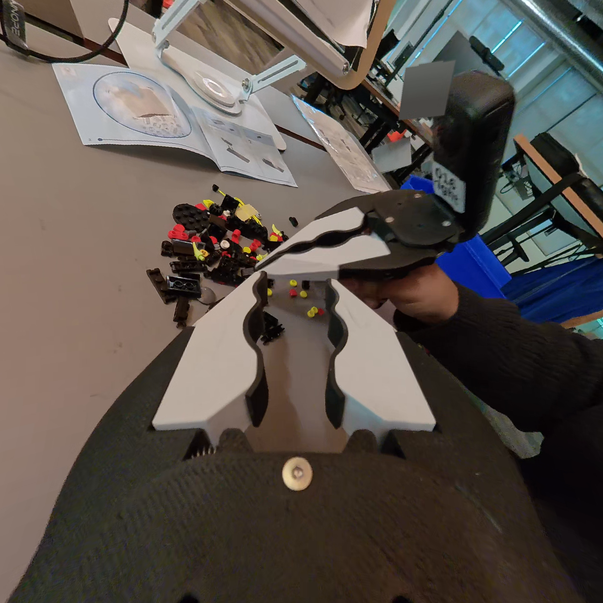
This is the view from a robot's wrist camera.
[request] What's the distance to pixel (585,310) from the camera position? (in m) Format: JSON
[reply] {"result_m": 1.654}
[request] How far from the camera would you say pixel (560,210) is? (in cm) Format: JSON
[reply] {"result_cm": 130.8}
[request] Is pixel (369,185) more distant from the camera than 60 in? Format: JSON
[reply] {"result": false}
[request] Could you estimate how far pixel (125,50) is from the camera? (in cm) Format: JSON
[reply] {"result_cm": 30.1}
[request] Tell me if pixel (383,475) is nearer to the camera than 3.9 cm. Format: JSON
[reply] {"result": false}
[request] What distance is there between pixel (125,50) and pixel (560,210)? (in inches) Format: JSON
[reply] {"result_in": 73.0}
